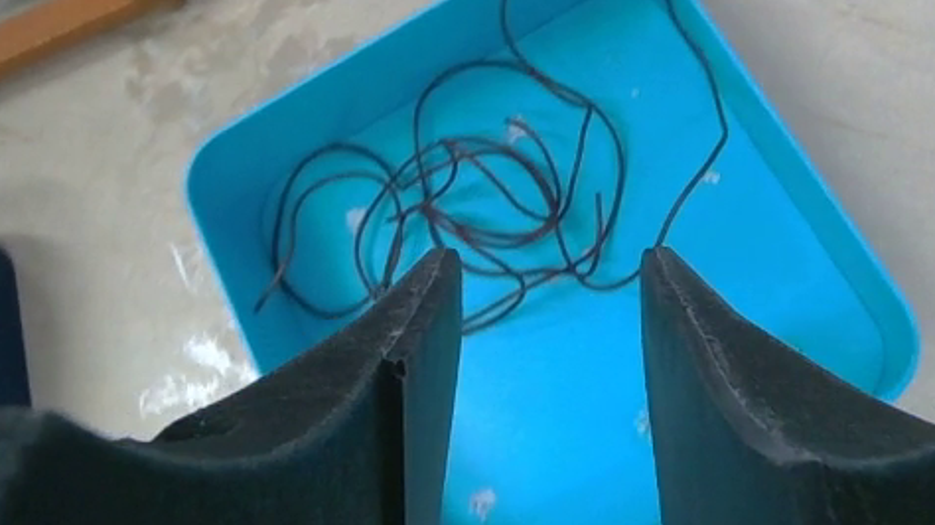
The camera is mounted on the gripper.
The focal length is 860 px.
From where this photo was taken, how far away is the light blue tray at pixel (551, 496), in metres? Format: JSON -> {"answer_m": 0.298}
